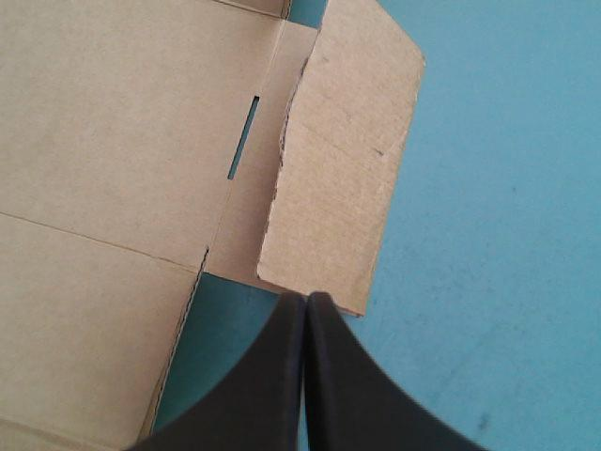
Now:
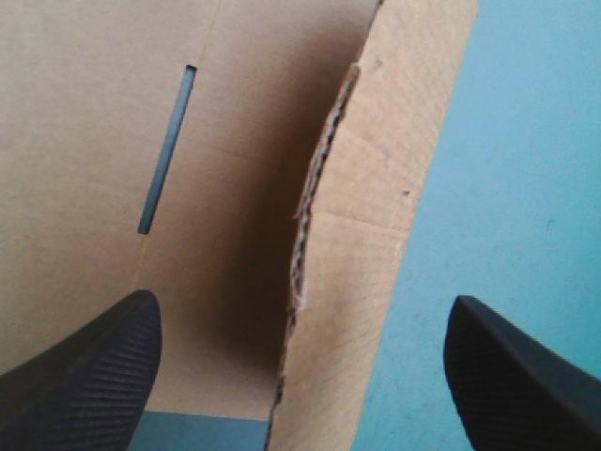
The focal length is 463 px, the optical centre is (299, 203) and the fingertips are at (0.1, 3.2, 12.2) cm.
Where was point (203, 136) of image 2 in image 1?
[261, 130]
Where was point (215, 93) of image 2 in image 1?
[268, 108]
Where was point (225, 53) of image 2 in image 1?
[274, 88]
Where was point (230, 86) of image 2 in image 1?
[276, 104]
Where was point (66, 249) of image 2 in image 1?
[193, 185]
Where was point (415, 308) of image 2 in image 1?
[406, 242]
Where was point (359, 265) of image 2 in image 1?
[335, 171]
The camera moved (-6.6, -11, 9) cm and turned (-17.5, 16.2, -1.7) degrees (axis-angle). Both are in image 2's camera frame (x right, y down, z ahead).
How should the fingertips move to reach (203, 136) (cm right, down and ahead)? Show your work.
In image 1: (261, 130)
Lens distortion: small
Corrected for the turn = (261, 130) rotated by (17.5, -16.2, 1.7) degrees = (114, -43)
Parallax in y = -43 − 136 = -179 px
Pixels from centre = -43 − 203 = -246 px
Depth = (focal length × move down − pixels from centre × move ahead) / parallax = (463 × (-11) − (-246) × 9) / (-179) = (-5093 − (-2214)) / (-179) = -2879 / (-179) = 16.1 cm
Right of the camera = (x − centre x) × depth / focal length = (203 − 299) × 16.1 / 463 = -3.3 cm
Down from the camera = (y − centre y) × depth / focal length = (136 − 203) × 16.1 / 463 = -2.3 cm
Offset = (right, down, depth) − fingertips = (-3.3, -2.3, 16.1) − (0.1, 3.2, 12.2) = (-3.4, -5.5, 3.9) cm
If I closed now, would that point be between the fingertips? no
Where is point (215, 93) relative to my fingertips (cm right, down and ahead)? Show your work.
In image 1: (268, 108)
Lens distortion: small
Corrected for the turn = (268, 108) rotated by (17.5, -16.2, 1.7) degrees = (122, -71)
Parallax in y = -71 − 93 = -164 px
Pixels from centre = -71 − 203 = -274 px
Depth = (focal length × move down − pixels from centre × move ahead) / parallax = (463 × (-11) − (-274) × 9) / (-164) = (-5093 − (-2466)) / (-164) = -2627 / (-164) = 16.0 cm
Right of the camera = (x − centre x) × depth / focal length = (215 − 299) × 16.0 / 463 = -2.9 cm
Down from the camera = (y − centre y) × depth / focal length = (93 − 203) × 16.0 / 463 = -3.8 cm
Offset = (right, down, depth) − fingertips = (-2.9, -3.8, 16.0) − (0.1, 3.2, 12.2) = (-3.0, -7.0, 3.8) cm
If I closed now, would that point be between the fingertips? no
